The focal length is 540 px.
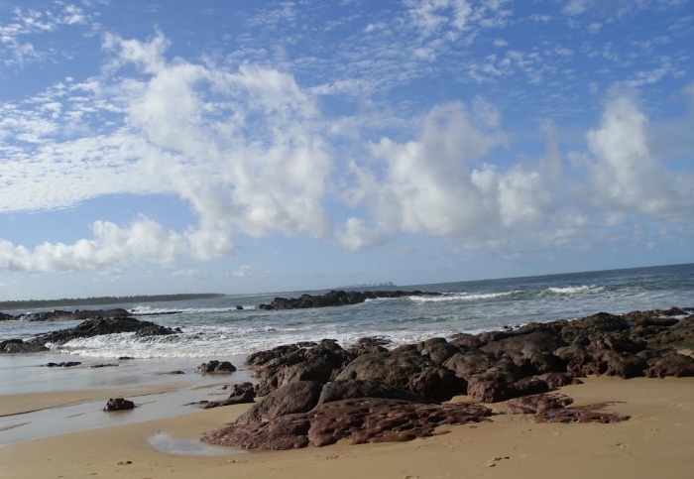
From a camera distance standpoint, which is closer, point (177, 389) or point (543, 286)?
point (177, 389)

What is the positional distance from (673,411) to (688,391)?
1.89 metres

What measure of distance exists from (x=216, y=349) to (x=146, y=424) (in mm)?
12870

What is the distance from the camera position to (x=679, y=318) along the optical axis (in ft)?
73.0

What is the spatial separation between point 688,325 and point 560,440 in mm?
13832

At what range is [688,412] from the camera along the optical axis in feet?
24.2

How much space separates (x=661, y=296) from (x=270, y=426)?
35.1 meters

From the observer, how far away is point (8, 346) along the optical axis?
29.4m

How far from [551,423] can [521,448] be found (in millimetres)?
1287

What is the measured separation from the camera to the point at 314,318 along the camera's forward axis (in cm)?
3881

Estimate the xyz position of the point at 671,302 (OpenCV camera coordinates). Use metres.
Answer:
(18.38, 3.59, 30.55)

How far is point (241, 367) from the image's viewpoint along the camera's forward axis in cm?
1691

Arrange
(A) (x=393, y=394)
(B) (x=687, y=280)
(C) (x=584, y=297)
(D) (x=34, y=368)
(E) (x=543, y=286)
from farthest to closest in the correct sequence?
(E) (x=543, y=286) → (B) (x=687, y=280) → (C) (x=584, y=297) → (D) (x=34, y=368) → (A) (x=393, y=394)

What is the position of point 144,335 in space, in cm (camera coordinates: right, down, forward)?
(-1118, 530, 2975)

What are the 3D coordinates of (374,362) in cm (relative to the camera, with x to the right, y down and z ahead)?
(53, 239, 1051)

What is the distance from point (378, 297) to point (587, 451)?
67.5 m

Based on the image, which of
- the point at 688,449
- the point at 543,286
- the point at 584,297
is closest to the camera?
the point at 688,449

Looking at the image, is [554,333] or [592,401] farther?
[554,333]

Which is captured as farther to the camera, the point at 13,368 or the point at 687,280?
the point at 687,280

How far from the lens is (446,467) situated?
5.59 meters

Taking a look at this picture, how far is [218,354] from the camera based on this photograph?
20766 millimetres

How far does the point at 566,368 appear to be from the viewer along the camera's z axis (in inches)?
475

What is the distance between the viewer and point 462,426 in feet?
23.6
